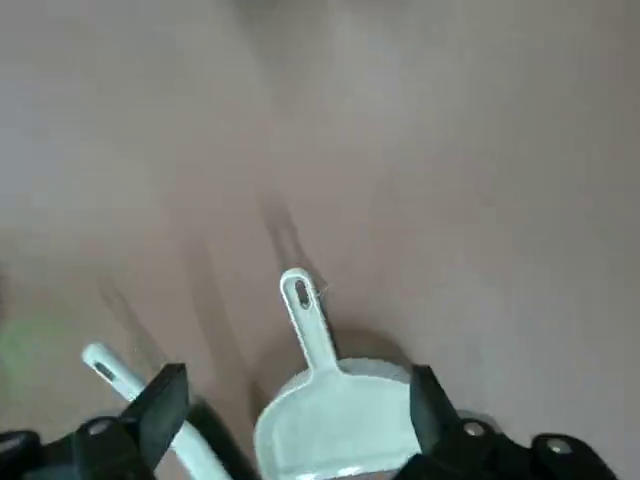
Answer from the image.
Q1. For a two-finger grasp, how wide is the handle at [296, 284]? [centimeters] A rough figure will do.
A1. about 3 centimeters

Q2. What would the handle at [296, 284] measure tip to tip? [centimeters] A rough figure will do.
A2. about 12 centimeters

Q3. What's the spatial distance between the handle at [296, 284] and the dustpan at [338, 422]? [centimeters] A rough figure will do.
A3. about 18 centimeters

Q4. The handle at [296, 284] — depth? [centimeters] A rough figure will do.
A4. about 43 centimeters

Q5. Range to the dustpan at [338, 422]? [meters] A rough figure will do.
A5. about 0.46 meters

